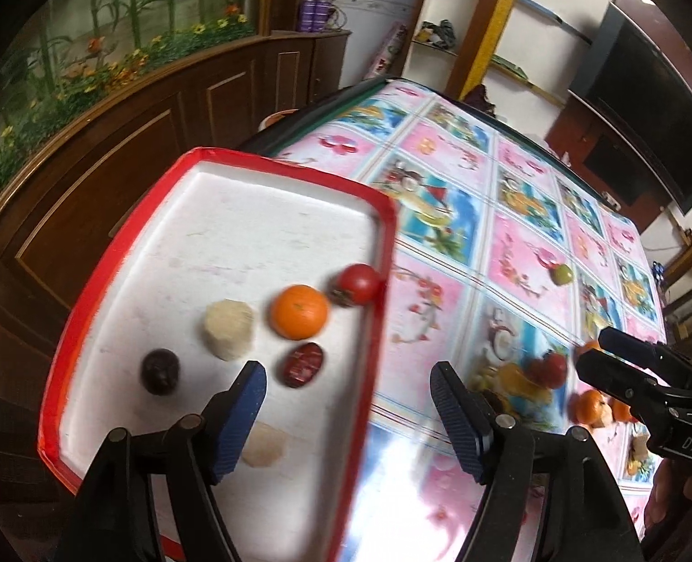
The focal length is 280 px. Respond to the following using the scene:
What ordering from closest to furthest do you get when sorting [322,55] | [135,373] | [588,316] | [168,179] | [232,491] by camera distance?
1. [232,491]
2. [135,373]
3. [168,179]
4. [588,316]
5. [322,55]

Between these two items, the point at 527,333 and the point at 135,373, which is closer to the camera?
the point at 135,373

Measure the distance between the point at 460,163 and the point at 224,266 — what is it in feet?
1.143

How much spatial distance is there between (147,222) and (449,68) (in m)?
1.590

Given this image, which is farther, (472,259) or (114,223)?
(114,223)

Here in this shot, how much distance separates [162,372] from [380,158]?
1.026 feet

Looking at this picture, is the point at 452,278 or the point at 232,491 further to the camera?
the point at 452,278

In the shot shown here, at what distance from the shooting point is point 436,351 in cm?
20.4

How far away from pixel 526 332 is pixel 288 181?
0.879ft

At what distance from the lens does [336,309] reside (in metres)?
0.200

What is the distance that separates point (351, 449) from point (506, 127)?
707mm

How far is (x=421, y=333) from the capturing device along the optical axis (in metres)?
0.211

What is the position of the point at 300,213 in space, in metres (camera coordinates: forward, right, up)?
(0.241, -0.040, 0.059)

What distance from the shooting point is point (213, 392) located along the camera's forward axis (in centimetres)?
15.1

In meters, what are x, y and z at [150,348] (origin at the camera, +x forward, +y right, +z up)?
(0.154, -0.134, -0.045)

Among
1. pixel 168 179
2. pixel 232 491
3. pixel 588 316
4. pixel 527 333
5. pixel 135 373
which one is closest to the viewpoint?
pixel 232 491

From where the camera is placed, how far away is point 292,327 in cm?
16.4

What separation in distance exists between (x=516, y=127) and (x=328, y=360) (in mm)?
1710

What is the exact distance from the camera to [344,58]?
1320 mm

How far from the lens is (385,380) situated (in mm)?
187

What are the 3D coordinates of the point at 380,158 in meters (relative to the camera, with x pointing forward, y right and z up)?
(0.318, 0.041, 0.150)

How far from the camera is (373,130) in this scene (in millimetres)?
349

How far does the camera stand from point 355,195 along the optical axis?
0.248m
